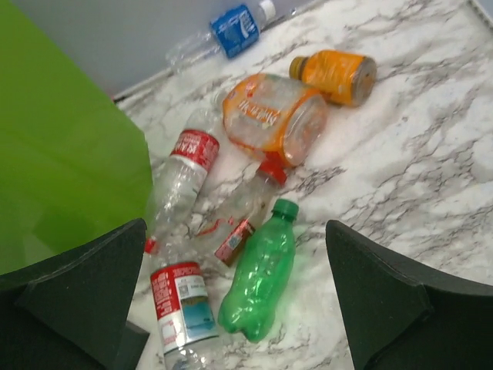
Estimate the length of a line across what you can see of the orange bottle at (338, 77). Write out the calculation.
Actual size ≈ 12.3 cm
Endpoints: (289, 68), (373, 84)
Apparent size = √((373 − 289)² + (84 − 68)²) = 86 px
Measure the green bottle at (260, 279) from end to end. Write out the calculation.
Actual size ≈ 15.3 cm
Endpoints: (240, 331), (292, 202)
Apparent size = √((292 − 240)² + (331 − 202)²) = 139 px
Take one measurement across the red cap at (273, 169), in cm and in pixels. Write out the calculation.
Actual size ≈ 3.8 cm
Endpoints: (261, 162), (286, 178)
Apparent size = √((286 − 261)² + (178 − 162)²) = 30 px
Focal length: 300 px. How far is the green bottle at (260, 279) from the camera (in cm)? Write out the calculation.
Distance from the camera = focal length × actual size ÷ apparent size = 300 × 15.3 ÷ 139 = 33.0 cm
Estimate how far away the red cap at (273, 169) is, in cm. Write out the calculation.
Distance from the camera = focal length × actual size ÷ apparent size = 300 × 3.8 ÷ 30 = 38.0 cm
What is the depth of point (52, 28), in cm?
50.5
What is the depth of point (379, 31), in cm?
46.5
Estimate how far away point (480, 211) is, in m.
0.322
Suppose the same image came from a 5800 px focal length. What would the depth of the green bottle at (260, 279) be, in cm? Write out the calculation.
Distance from the camera = focal length × actual size ÷ apparent size = 5800 × 15.3 ÷ 139 = 638.4 cm
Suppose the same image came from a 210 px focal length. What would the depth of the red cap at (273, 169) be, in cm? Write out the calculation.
Distance from the camera = focal length × actual size ÷ apparent size = 210 × 3.8 ÷ 30 = 26.6 cm
